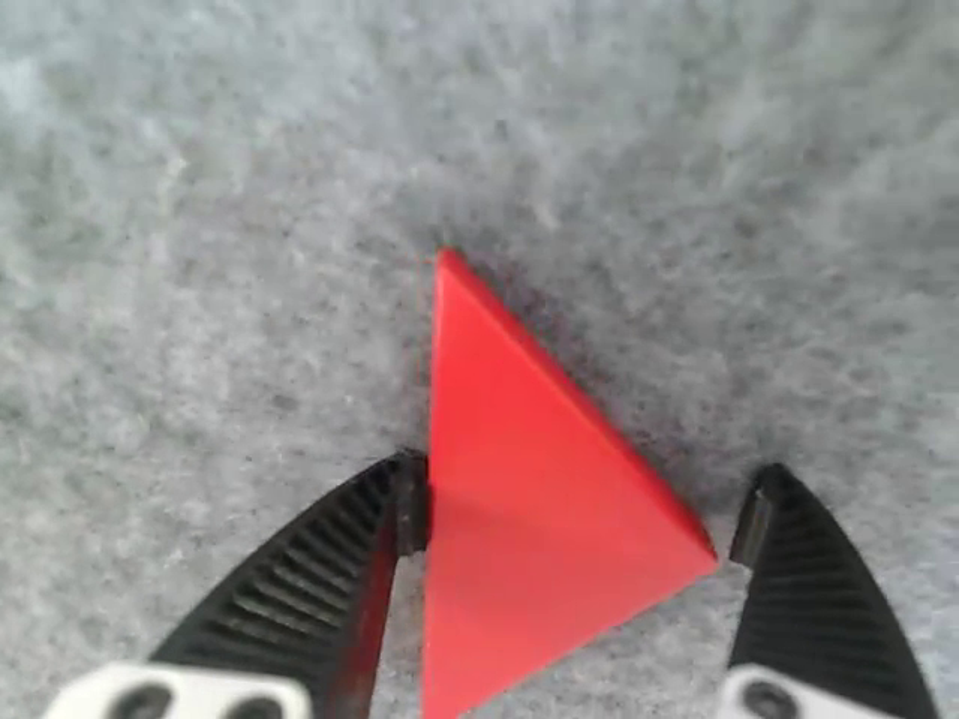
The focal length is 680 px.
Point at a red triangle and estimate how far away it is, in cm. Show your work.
Pixel: (561, 538)
Edge pixels: (432, 484), (670, 491)
Apparent size = sqrt((670 - 432)**2 + (491 - 484)**2) = 238 px
Physical size ~ 3.7 cm
Distance = focal length * physical size / apparent size = 680 * 3.7 / 238 = 10.6 cm
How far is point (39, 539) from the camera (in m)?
0.12
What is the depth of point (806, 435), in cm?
9.7
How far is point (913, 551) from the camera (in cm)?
10.4
